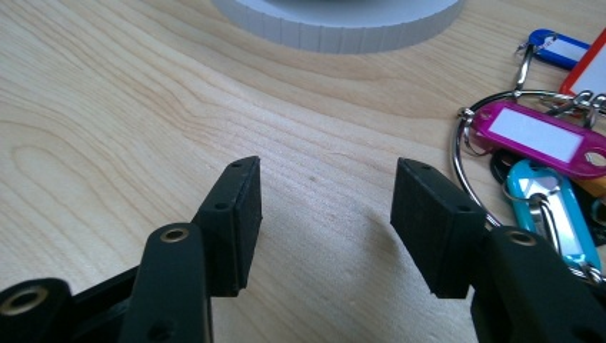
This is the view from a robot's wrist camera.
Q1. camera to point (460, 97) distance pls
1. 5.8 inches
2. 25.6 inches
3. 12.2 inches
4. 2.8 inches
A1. 1

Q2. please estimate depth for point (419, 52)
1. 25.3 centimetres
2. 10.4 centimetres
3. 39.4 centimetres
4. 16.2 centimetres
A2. 4

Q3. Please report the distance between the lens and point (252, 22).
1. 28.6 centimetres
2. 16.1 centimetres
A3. 2

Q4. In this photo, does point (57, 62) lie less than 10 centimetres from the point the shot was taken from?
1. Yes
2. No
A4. 2

